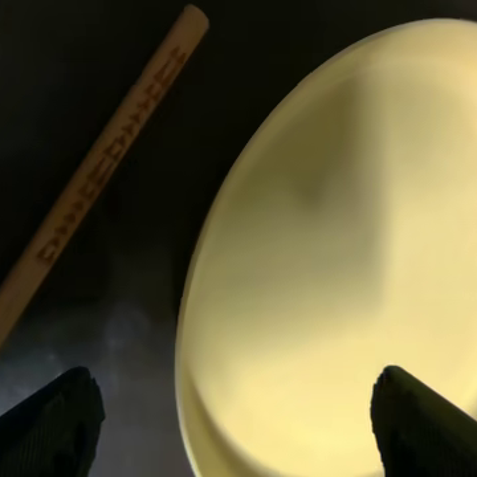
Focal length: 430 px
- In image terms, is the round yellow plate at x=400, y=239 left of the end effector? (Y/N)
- N
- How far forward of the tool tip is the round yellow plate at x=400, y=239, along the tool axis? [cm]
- 7.0 cm
